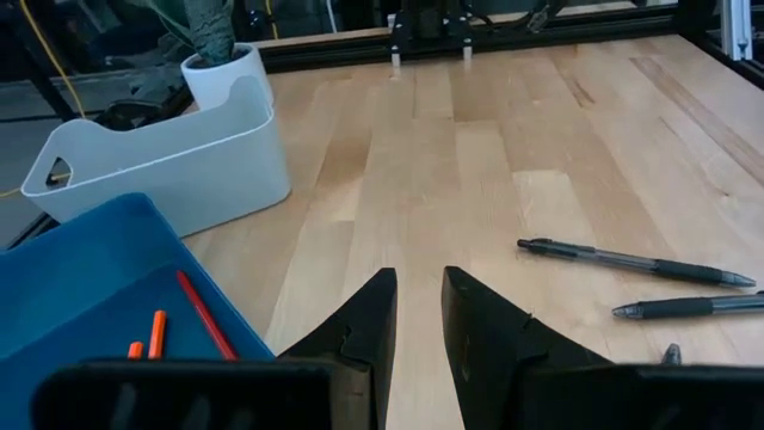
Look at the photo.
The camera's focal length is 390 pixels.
<question>How far are the gripper fingertips from the pen seen at (664, 268)? (Unit: cm) Digits only.</question>
<answer>22.8</answer>
<question>what in-plane offset gets the end effector aligned with the orange pencil seen at (160, 315) in the wrist cam view
(Unit: cm)</question>
<answer>left 17.0; down 10.2</answer>
<question>In gripper-forward terms, how far away is the orange pencil seen at (160, 315) from the tips? (Unit: cm) Digits only.</question>
<answer>13.5</answer>
<question>Compute the depth of the white bin seen at (203, 160) in camera coordinates. (Unit: cm) Digits only.</question>
<answer>30.5</answer>
<question>Is the white bin seen at (203, 160) leftward or rightward of the gripper?</question>
<answer>left</answer>
